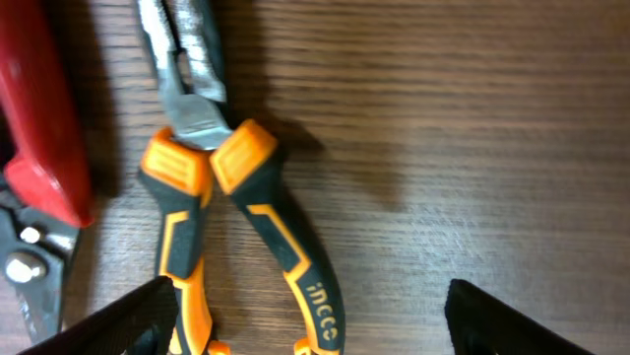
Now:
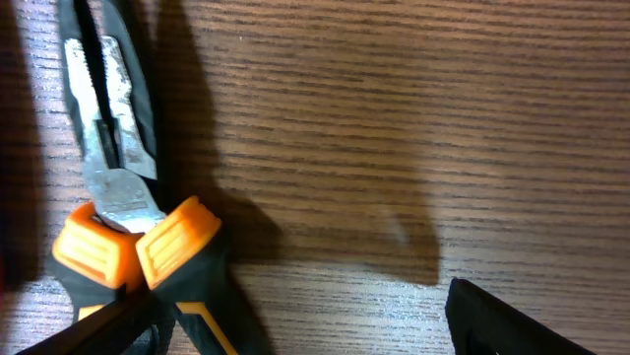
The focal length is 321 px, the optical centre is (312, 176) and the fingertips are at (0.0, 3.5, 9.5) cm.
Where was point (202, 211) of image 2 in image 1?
[260, 130]
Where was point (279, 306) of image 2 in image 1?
[319, 215]
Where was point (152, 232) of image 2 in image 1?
[222, 147]
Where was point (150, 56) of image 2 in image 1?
out of view
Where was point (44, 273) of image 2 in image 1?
[123, 191]
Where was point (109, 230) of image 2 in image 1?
[185, 148]
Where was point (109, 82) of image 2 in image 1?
[179, 15]
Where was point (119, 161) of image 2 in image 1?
[189, 87]
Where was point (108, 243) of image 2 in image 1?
[186, 158]
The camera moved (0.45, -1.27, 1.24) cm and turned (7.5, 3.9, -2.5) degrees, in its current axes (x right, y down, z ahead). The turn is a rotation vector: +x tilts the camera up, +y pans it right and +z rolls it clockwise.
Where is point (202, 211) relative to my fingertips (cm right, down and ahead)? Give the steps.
In image 1: (260, 130)
Lens distortion: small
With the camera's turn undone = (260, 130) rotated by (-7.5, -3.9, 2.5) degrees = (239, 169)
Parallax in y = 169 - 211 = -42 px
Pixels from centre = 169 - 176 = -7 px
Depth = (focal length * move down - pixels from centre * move ahead) / parallax = (321 * (-1.27) - (-7) * 1.24) / (-42) = (-407.67 - (-8.68)) / (-42) = -398.99 / (-42) = 9.5 cm
Right of the camera = (x - centre x) * depth / focal length = (202 - 312) * 9.5 / 321 = -3.3 cm
Down from the camera = (y - centre y) * depth / focal length = (211 - 176) * 9.5 / 321 = 1.0 cm
Offset = (right, down, depth) - fingertips = (-3.3, 1.0, 9.5) - (0.0, 3.5, 9.5) = (-3.3, -2.5, 0.0) cm
Between the fingers? no
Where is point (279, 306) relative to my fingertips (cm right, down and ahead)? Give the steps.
In image 1: (319, 215)
Lens distortion: small
With the camera's turn undone = (319, 215) rotated by (-7.5, -3.9, 2.5) degrees = (294, 258)
Parallax in y = 258 - 306 = -48 px
Pixels from centre = 258 - 176 = 82 px
Depth = (focal length * move down - pixels from centre * move ahead) / parallax = (321 * (-1.27) - 82 * 1.24) / (-48) = (-407.67 - 101.68) / (-48) = -509.35 / (-48) = 10.6 cm
Right of the camera = (x - centre x) * depth / focal length = (279 - 312) * 10.6 / 321 = -1.1 cm
Down from the camera = (y - centre y) * depth / focal length = (306 - 176) * 10.6 / 321 = 4.3 cm
Offset = (right, down, depth) - fingertips = (-1.1, 4.3, 10.6) - (0.0, 3.5, 9.5) = (-1.1, 0.8, 1.1) cm
Between the fingers? maybe
